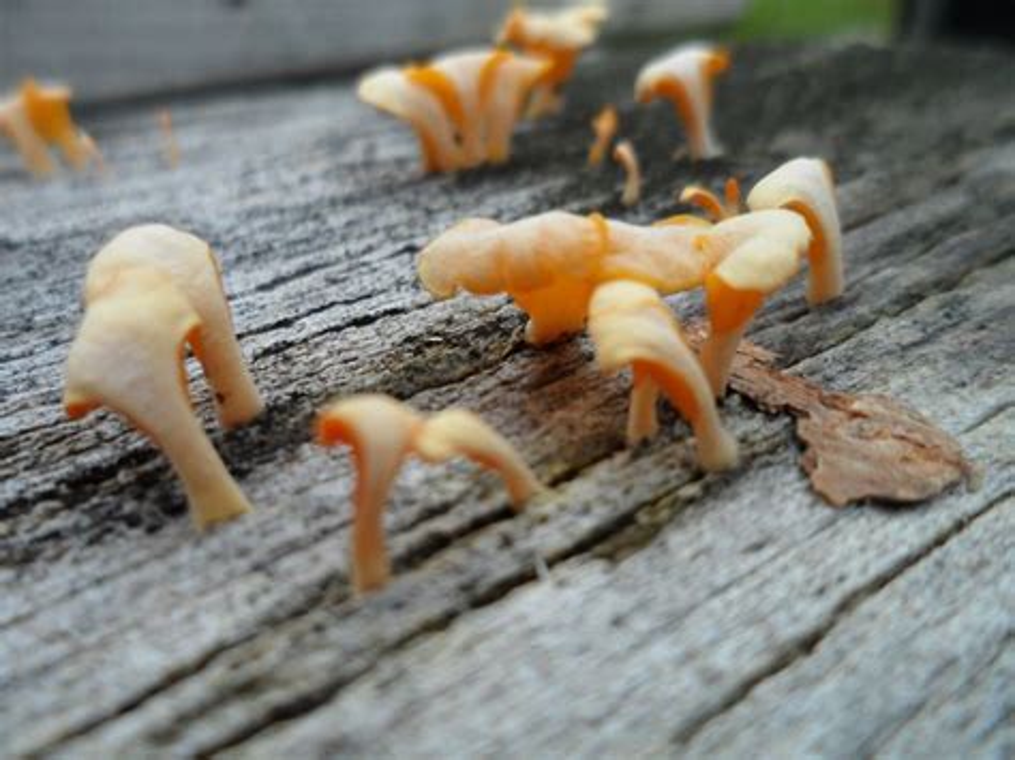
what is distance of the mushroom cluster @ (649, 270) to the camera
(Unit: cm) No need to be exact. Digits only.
8
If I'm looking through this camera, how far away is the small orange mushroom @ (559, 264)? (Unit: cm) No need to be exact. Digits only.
8
